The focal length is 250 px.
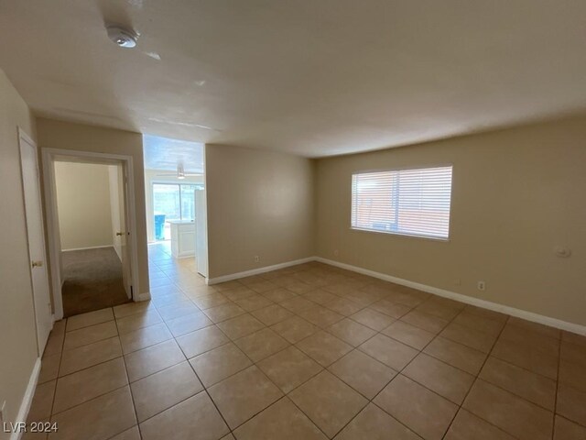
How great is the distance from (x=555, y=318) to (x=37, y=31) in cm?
532

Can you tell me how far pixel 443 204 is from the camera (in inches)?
151

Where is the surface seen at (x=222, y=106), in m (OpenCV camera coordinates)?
(-0.70, -1.13, 2.47)

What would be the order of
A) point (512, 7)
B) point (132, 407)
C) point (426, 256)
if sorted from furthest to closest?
point (426, 256) → point (132, 407) → point (512, 7)

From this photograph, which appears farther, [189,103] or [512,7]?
[189,103]

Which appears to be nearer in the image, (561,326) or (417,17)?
(417,17)

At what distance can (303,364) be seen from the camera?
233cm

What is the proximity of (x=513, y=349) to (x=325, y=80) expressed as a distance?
10.5ft

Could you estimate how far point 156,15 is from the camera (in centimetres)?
124

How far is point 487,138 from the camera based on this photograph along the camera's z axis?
3342 mm

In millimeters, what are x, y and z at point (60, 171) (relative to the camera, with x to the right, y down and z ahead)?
(-6623, -1372, 7051)

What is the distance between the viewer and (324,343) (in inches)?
105

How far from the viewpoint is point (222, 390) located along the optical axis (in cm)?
202

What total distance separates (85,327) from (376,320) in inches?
141

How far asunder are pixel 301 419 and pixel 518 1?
105 inches

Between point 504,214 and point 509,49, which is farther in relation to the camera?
point 504,214

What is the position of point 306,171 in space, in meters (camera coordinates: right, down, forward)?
(0.31, -1.11, 5.71)

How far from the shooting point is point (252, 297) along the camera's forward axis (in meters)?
3.86

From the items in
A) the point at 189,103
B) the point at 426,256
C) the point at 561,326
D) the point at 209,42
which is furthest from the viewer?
the point at 426,256

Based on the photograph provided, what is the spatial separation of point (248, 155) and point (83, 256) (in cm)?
557

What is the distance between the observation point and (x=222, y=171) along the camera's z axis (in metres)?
4.40

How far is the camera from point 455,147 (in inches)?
143

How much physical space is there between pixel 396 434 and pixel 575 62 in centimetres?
273
